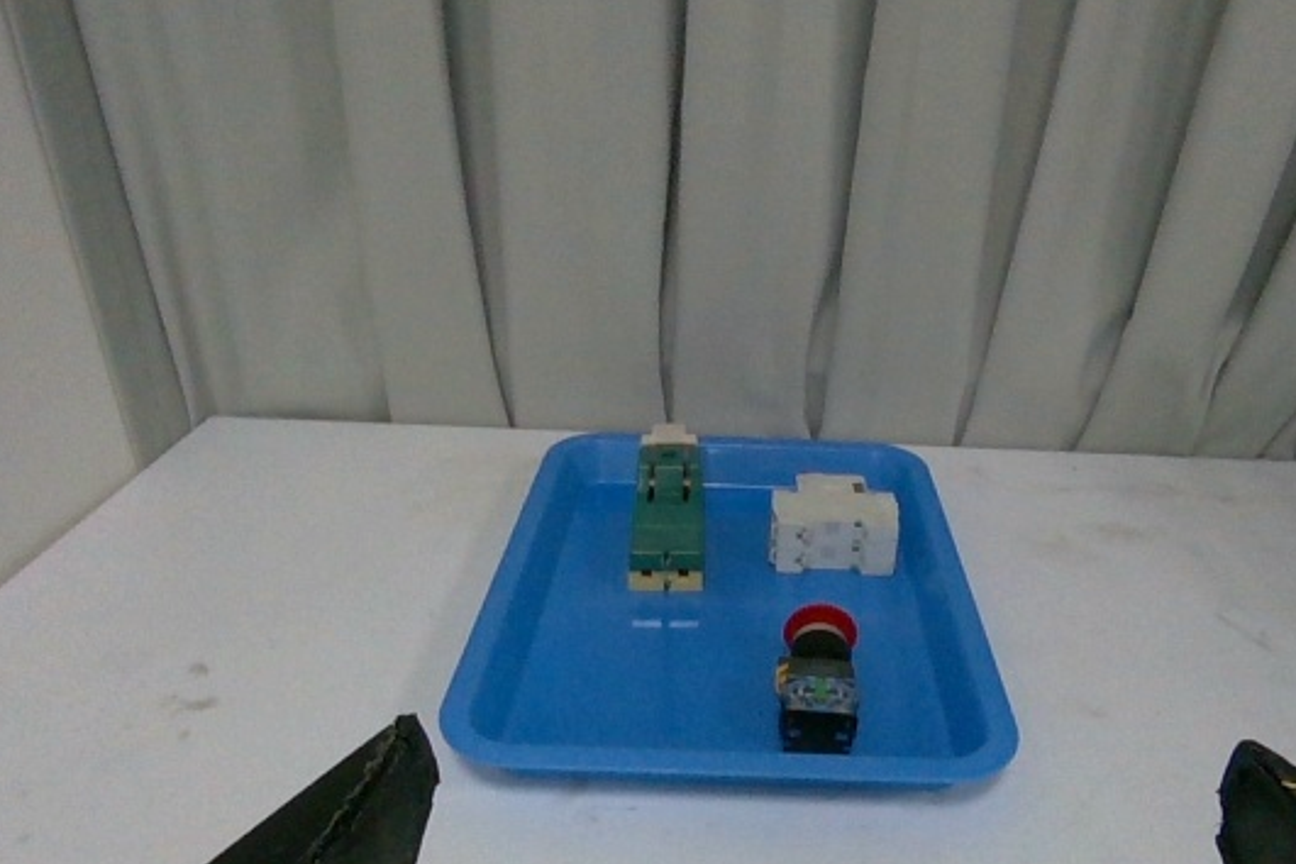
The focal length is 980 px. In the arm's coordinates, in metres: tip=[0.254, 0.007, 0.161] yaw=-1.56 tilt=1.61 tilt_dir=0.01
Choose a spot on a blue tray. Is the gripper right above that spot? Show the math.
Blue tray: at (586, 677)
Where the gripper would land: below the picture
Gap right in the picture ≈ -0.073 m
Gap up in the picture ≈ 0.339 m
Picture right, in the arm's axes = (cos(yaw), sin(yaw)) = (cos(-1.56), sin(-1.56)) = (0.011, -1.000)
Picture up, in the arm's axes = (-sin(yaw), cos(yaw)) = (1.000, 0.011)
Move = gap right * picture right + gap up * picture up = -0.073 * (0.011, -1.000) + 0.339 * (1.000, 0.011) = (0.338, 0.077) m
Goal = tip + move = (0.254, 0.007) + (0.338, 0.077) = (0.592, 0.084) m
Distance to move = sqrt(0.338^2 + 0.077^2) = 0.347 m
Lined up (within 0.02 m)? 0.347 >= 0.02, so no
